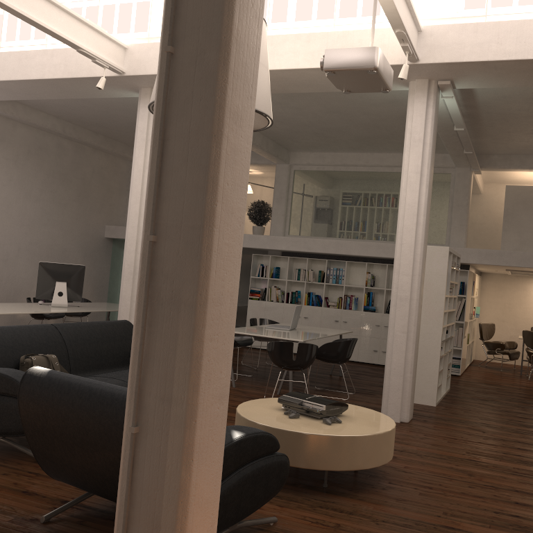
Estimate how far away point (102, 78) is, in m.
9.563
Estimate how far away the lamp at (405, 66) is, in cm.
794.5
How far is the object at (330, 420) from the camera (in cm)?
598.3
